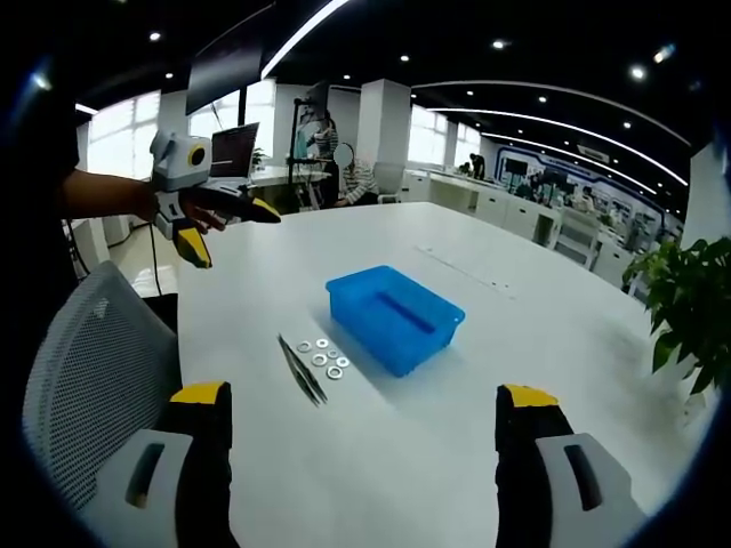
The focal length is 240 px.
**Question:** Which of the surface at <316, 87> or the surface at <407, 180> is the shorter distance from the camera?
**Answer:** That's the surface at <316, 87>.

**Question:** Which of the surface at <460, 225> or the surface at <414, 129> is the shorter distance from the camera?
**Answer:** That's the surface at <460, 225>.

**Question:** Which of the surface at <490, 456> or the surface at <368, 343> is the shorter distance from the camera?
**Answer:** That's the surface at <490, 456>.

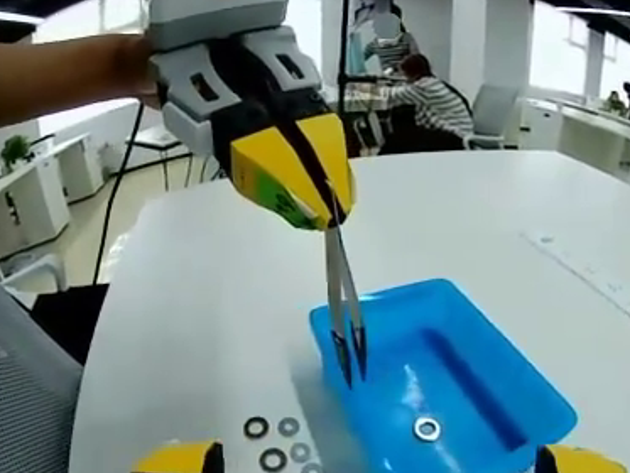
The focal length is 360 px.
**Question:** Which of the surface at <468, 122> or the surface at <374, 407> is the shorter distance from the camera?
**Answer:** That's the surface at <374, 407>.

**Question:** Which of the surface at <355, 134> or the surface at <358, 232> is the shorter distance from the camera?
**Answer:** That's the surface at <358, 232>.

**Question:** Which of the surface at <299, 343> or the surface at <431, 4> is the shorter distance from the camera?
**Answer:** That's the surface at <299, 343>.

